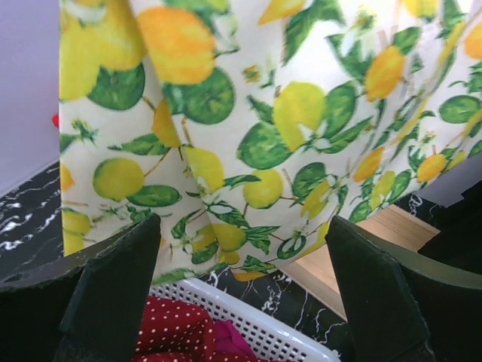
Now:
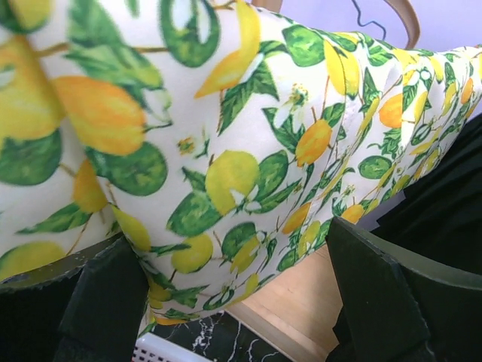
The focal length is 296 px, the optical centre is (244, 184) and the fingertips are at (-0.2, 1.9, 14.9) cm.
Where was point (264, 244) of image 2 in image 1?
[335, 190]
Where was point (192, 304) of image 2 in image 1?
[266, 248]
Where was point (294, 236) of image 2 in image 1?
[367, 186]
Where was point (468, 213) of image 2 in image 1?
out of view
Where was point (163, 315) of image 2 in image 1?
[240, 269]
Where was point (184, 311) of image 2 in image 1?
[260, 257]
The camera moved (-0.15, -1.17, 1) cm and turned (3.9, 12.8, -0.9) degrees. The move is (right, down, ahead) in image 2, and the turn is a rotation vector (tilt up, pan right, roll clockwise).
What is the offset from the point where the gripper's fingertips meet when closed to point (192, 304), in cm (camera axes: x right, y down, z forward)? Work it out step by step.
Match in image 1: (266, 248)
Lens distortion: small
Without the rotation = (266, 248) rotated by (-3.9, -12.8, 0.9) degrees = (198, 270)
Disparity in y = 270 − 304 = -34 px
Pixels from centre = 270 − 184 = 86 px
Depth = (focal length × move down − pixels from centre × move ahead) ÷ disparity = (296 × (-1.17) − 86 × 1) ÷ (-34) = (-346.32 − 86) ÷ (-34) = -432.32 ÷ (-34) = 12.7 cm
Right of the camera = (x − centre x) × depth ÷ focal length = (192 − 244) × 12.7 ÷ 296 = -2.2 cm
Down from the camera = (y − centre y) × depth ÷ focal length = (304 − 184) × 12.7 ÷ 296 = 5.1 cm
Offset = (right, down, depth) − fingertips = (-2.2, 5.1, 12.7) − (-0.2, 1.9, 14.9) = (-2.0, 3.2, -2.2) cm
Between the fingers? maybe
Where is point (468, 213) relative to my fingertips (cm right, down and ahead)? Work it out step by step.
Match in image 1: out of view, so can't triangulate
Depth by eye ≈ 28.0 cm
Right of the camera ≈ 21.5 cm
Down from the camera ≈ 2.8 cm
Offset = (right, down, depth) − fingertips = (21.5, 2.8, 28.0) − (-0.2, 1.9, 14.9) = (21.7, 0.9, 13.1) cm
Between the fingers? no
